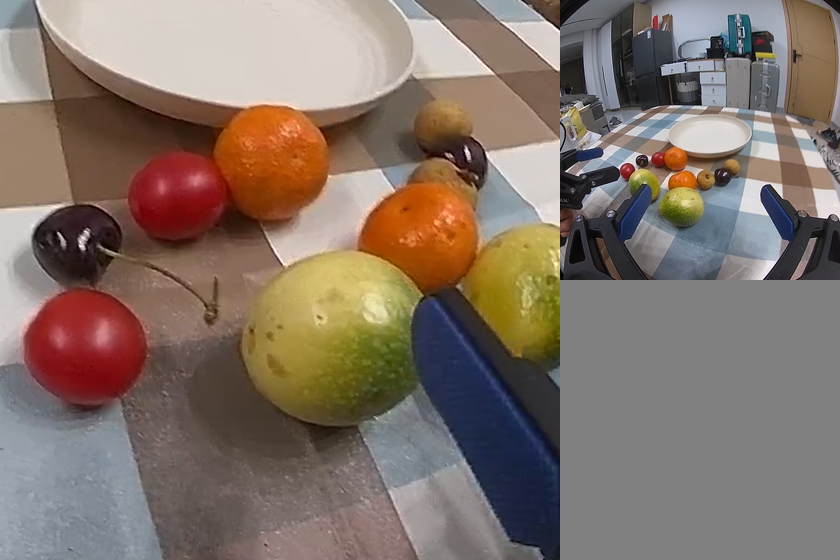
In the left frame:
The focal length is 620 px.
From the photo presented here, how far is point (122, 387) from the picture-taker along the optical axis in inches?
6.90

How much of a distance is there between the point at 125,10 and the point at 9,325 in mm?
223

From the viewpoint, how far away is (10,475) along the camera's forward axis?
0.165 metres

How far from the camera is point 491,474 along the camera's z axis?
0.285ft

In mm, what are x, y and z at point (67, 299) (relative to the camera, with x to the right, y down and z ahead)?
(-61, 7, 174)

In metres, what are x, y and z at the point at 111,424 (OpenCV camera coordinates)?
(-0.049, 0.047, 0.185)

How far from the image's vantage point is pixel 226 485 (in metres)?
0.182

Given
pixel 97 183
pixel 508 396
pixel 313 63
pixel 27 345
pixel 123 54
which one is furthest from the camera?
pixel 313 63

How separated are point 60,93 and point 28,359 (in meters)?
0.161

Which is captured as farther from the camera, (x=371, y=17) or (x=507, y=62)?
(x=507, y=62)

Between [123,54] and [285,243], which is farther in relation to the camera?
[123,54]

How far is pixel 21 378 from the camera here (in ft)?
0.607

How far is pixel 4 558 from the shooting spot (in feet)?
0.487

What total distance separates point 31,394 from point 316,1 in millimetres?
315

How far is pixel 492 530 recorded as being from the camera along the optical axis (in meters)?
0.189

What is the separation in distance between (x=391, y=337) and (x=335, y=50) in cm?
23.3

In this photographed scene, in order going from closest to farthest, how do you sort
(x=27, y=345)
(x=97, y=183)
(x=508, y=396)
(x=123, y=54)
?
(x=508, y=396), (x=27, y=345), (x=97, y=183), (x=123, y=54)

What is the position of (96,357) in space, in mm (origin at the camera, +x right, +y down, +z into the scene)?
(-50, 23, 168)

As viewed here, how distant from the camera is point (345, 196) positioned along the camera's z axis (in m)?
0.279

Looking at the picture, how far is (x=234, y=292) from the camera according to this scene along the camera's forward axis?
230 mm

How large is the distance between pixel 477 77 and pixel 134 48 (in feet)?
0.741

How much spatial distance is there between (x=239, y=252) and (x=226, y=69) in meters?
0.125

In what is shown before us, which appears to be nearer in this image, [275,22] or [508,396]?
[508,396]
